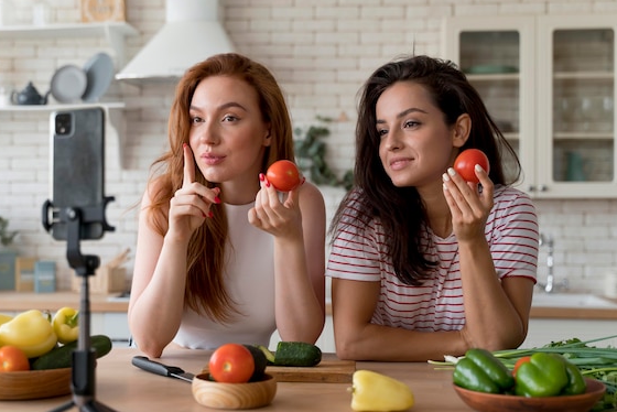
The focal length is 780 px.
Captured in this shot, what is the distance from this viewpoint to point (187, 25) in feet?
14.1

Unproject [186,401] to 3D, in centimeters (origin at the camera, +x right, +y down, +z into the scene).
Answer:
(-24, 39, 156)

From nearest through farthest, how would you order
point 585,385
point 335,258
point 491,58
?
point 585,385, point 335,258, point 491,58

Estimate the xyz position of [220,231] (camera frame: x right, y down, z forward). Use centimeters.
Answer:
(-26, 8, 237)

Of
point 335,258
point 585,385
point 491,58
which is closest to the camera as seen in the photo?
point 585,385

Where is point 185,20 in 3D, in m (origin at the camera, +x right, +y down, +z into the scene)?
(-0.68, -1.03, 4.33)

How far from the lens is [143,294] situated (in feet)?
7.05

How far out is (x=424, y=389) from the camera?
167 centimetres

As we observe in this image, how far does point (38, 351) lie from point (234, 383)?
1.37 ft

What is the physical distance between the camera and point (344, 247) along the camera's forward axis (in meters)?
2.22

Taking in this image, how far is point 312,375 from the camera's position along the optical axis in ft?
5.69

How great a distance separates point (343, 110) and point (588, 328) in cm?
182

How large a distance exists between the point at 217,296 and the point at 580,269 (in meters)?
2.88

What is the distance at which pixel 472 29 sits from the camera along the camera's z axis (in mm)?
4263

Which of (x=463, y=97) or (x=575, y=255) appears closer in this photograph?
(x=463, y=97)

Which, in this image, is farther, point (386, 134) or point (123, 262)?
point (123, 262)

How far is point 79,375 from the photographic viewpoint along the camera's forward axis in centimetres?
126

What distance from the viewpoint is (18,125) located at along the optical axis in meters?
4.68

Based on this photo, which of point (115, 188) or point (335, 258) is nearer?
point (335, 258)

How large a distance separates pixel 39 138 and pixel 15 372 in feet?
11.2

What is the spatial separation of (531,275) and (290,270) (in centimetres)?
68

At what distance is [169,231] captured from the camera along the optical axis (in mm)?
2083

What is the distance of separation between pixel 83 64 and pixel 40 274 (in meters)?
1.26
